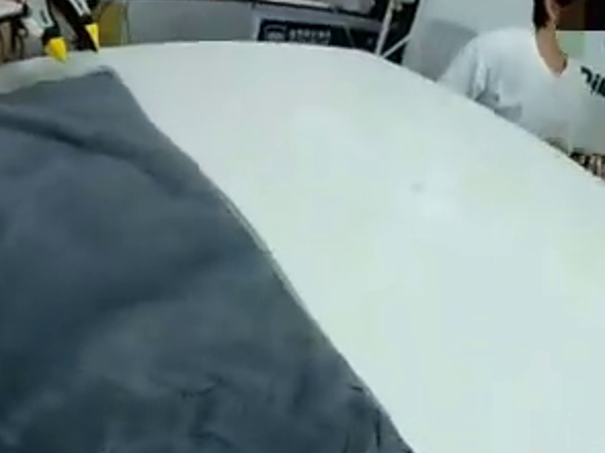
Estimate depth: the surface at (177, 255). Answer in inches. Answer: Around 11.4 in
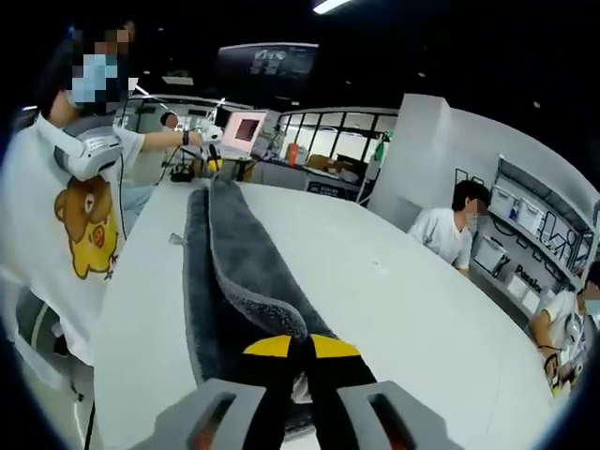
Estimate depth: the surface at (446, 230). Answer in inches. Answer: Around 37.3 in
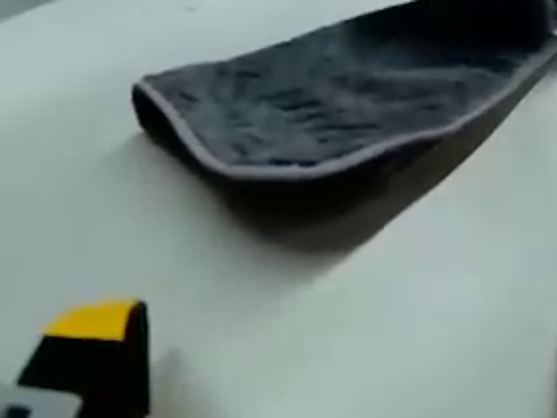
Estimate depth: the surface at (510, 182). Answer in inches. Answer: Around 7.1 in
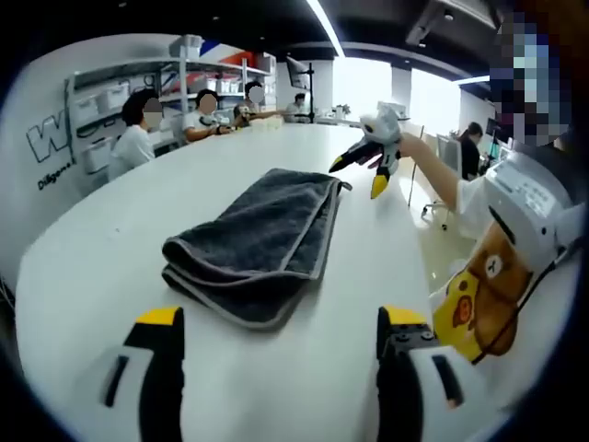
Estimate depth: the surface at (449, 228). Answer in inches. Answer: Around 63.9 in
